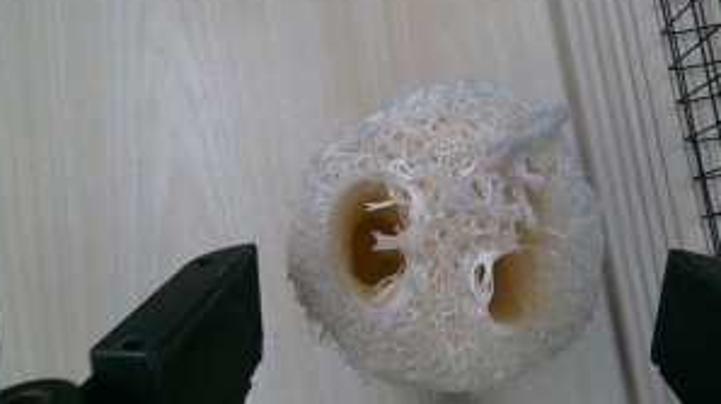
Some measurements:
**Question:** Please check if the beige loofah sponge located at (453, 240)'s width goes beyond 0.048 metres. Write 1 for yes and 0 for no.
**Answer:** 1

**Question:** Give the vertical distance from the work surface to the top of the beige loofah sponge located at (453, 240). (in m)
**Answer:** 0.080

